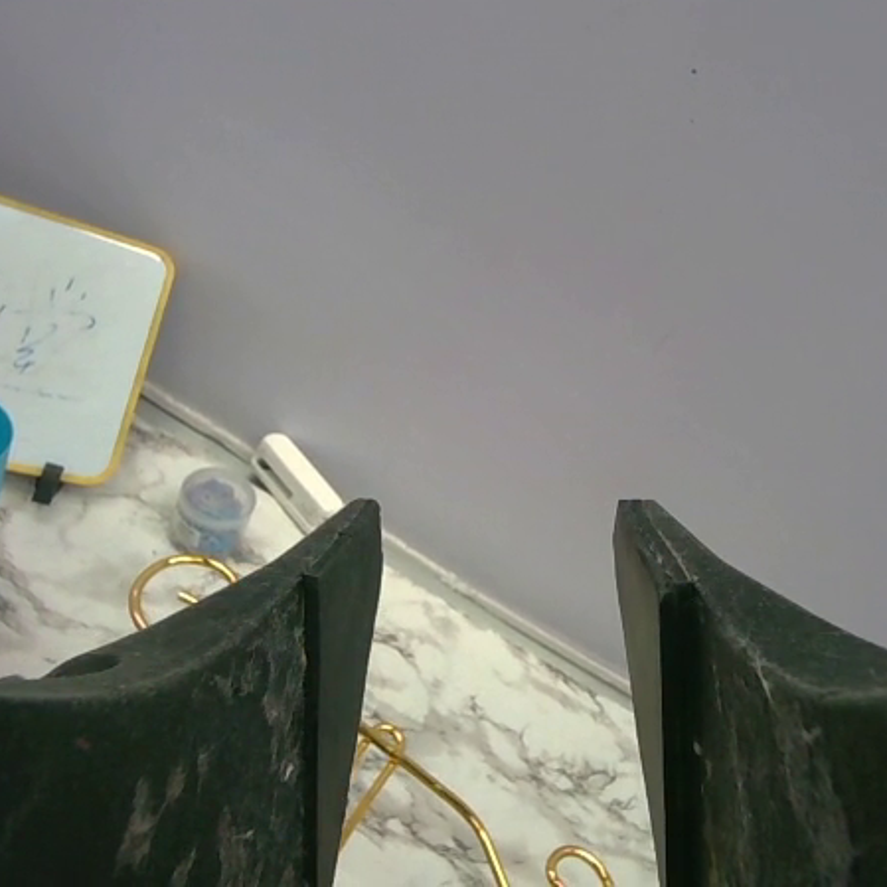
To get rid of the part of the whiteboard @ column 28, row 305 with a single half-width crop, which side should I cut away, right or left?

Left.

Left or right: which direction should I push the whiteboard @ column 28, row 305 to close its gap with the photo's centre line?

Right.

